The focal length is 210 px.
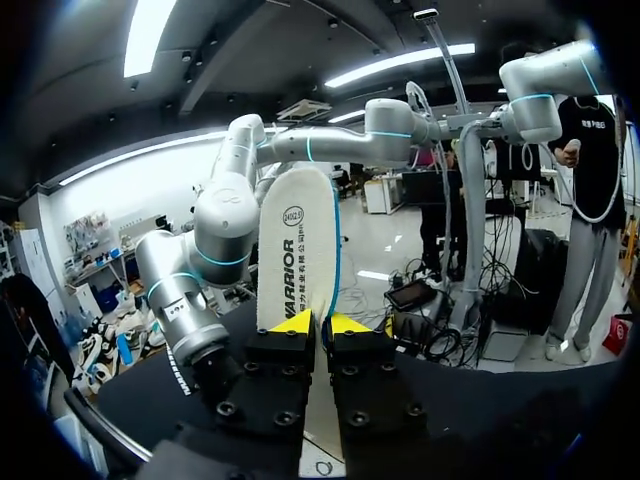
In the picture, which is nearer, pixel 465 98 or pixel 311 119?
pixel 465 98

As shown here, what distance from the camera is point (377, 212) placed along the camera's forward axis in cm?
408.4

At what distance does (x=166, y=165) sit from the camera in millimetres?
3257

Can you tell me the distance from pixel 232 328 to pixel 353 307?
129.4cm

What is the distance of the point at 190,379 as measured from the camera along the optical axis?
0.197 metres

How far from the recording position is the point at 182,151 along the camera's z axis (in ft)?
11.440

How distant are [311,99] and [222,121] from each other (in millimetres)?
2217

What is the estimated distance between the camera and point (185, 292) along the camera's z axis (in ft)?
0.822

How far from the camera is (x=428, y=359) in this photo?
0.857 m

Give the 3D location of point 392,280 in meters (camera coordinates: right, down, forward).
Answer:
(0.663, 0.428, 1.881)

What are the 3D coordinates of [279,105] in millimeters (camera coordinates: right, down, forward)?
(-1114, -3410, 4745)

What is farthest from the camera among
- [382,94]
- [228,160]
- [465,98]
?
[382,94]

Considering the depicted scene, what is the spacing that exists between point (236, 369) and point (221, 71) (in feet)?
13.933

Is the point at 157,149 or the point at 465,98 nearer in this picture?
the point at 465,98

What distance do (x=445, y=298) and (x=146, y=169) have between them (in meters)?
4.851

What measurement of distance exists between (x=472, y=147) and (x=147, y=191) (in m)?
4.636

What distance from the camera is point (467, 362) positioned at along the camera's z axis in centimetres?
73.0

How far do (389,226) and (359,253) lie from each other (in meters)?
0.996

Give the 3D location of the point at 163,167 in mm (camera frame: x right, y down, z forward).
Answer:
(-3177, -1355, 3212)

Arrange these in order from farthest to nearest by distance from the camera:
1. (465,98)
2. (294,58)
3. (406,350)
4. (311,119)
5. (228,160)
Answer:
1. (311,119)
2. (294,58)
3. (406,350)
4. (465,98)
5. (228,160)

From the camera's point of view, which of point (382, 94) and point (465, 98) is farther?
point (382, 94)

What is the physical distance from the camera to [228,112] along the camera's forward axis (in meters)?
3.910

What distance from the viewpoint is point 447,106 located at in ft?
11.981
